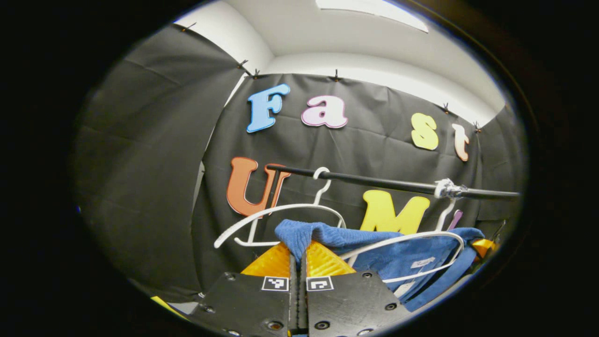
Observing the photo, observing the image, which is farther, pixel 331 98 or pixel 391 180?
pixel 331 98

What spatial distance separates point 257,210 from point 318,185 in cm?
28.7

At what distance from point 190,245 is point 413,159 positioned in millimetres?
1239

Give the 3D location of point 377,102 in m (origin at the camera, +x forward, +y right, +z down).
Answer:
(0.639, 0.422, -0.425)

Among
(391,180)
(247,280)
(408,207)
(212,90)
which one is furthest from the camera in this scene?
(212,90)

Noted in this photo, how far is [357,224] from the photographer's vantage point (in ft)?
1.773

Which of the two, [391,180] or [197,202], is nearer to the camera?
[391,180]

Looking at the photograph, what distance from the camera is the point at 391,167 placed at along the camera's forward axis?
572 mm

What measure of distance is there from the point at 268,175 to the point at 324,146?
0.284 meters

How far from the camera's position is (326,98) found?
685 millimetres

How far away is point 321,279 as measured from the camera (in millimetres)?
63

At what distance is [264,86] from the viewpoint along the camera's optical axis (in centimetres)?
74.2

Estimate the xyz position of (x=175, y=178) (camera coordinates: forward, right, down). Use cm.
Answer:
(51.0, -56.4, 3.4)

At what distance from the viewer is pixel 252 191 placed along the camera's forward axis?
2.095ft

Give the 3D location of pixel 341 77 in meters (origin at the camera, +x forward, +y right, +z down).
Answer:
(0.705, 0.254, -0.648)

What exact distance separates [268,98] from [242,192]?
585 mm

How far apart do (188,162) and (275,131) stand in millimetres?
457

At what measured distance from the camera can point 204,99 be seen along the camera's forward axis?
22.19 inches

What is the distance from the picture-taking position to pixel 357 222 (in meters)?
0.543

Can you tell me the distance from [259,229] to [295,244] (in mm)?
544

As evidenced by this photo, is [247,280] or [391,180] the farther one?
[391,180]

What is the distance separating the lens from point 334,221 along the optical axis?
56.4 centimetres

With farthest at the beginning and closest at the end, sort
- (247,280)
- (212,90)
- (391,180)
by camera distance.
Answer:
(212,90), (391,180), (247,280)
